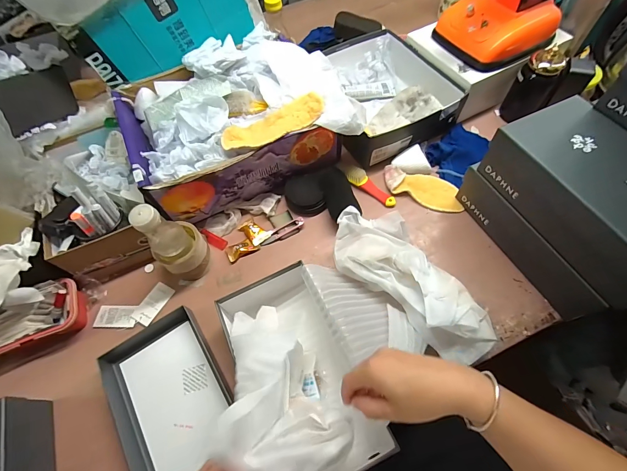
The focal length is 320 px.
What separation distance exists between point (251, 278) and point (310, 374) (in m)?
0.213

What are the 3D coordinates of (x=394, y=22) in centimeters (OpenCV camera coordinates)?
(24.2, -63.0, 96.7)

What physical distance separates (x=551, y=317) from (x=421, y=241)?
248 millimetres

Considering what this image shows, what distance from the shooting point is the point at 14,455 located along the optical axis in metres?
0.422

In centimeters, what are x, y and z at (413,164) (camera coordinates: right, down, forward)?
(21.9, -15.4, 70.3)

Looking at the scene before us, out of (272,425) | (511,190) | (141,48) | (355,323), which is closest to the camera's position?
(272,425)

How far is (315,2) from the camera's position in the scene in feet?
3.547

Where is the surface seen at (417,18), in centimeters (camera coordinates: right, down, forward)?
(30.3, -62.6, 94.5)

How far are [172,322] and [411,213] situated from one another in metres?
0.518

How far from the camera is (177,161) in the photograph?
567 millimetres

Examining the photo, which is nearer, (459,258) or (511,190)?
(511,190)

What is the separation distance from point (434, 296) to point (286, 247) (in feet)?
0.974

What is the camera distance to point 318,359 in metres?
0.518

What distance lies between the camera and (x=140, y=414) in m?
0.505

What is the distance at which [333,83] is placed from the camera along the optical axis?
61.6cm

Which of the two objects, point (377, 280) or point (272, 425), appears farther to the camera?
point (377, 280)

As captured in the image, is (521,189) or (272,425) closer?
(272,425)

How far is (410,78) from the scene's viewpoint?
80.8 centimetres

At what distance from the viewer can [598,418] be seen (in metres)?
0.711

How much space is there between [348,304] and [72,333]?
521 mm

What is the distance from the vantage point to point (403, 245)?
0.580 m

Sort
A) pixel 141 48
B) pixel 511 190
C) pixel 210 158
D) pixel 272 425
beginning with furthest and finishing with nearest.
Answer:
pixel 141 48
pixel 210 158
pixel 511 190
pixel 272 425

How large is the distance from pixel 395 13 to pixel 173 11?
679 mm
